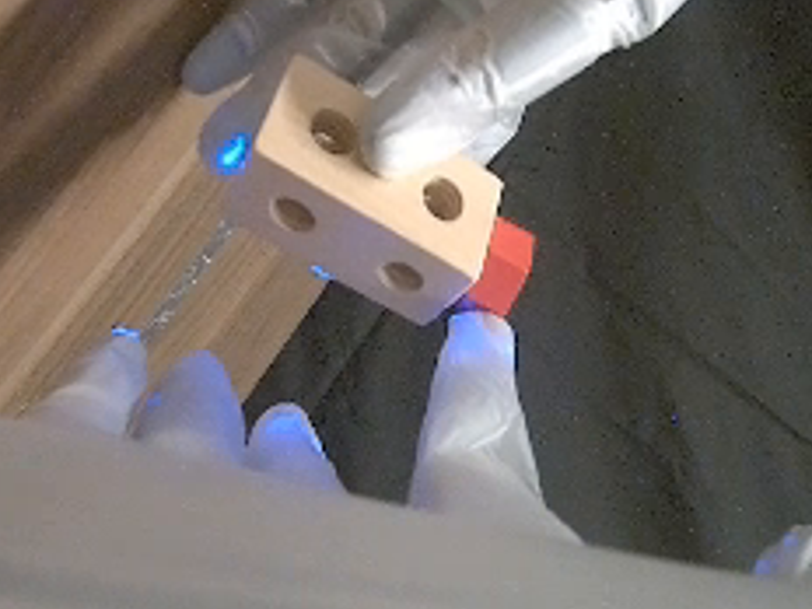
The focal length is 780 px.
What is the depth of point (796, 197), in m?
0.74
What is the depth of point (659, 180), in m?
0.74
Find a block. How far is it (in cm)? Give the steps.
Position in the image: (390, 232)
Opposite edges: (258, 134), (484, 260)
Apparent size = sqrt((484 - 258)**2 + (260 - 134)**2) = 259 px
Physical size ~ 6.4 cm
Depth = focal length * physical size / apparent size = 780 * 6.4 / 259 = 19.3 cm
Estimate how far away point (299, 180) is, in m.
0.19
